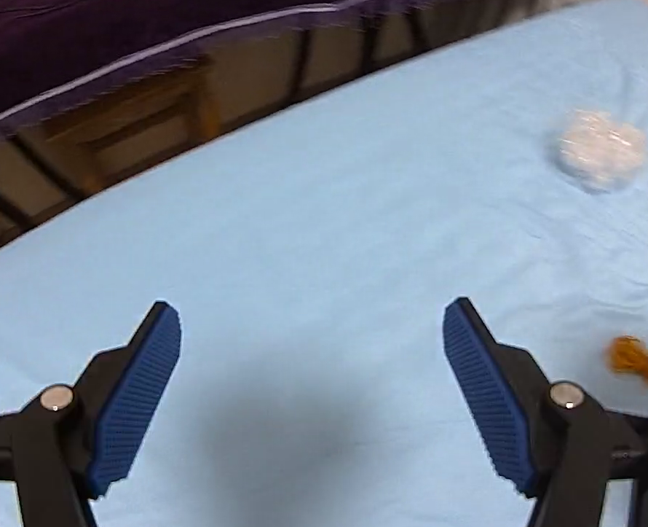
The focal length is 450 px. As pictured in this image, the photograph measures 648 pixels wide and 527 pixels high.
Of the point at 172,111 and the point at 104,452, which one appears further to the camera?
the point at 172,111

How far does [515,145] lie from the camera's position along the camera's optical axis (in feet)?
1.610

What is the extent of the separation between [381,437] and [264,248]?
207 mm

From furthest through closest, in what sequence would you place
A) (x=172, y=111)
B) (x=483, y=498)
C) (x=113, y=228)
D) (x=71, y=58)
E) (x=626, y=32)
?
(x=172, y=111), (x=626, y=32), (x=71, y=58), (x=113, y=228), (x=483, y=498)

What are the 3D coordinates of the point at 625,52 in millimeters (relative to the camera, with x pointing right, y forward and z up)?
(561, 614, 358)

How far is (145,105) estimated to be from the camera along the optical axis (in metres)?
0.701

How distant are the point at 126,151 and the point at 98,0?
0.544 metres

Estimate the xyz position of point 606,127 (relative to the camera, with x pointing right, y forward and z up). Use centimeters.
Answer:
(33.1, 42.6, 14.4)

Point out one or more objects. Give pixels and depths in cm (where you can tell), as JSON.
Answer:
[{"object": "clear crumpled plastic wrap", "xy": [600, 148]}, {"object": "orange scrap", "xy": [638, 358], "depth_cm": 34.3}, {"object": "purple-draped table", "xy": [191, 11], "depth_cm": 53.5}, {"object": "wooden chair", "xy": [133, 127]}, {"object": "light blue bed sheet", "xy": [309, 229], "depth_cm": 43.9}]

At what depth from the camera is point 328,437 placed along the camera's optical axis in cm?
33.9

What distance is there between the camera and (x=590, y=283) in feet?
1.295

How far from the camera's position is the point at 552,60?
59.0cm

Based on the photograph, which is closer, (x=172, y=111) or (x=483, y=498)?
(x=483, y=498)

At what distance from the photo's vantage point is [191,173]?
48.1 cm

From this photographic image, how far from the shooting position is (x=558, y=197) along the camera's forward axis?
450 mm

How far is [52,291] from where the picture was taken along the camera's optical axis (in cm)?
40.3

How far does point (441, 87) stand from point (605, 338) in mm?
381

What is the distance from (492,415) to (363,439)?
27.4 cm
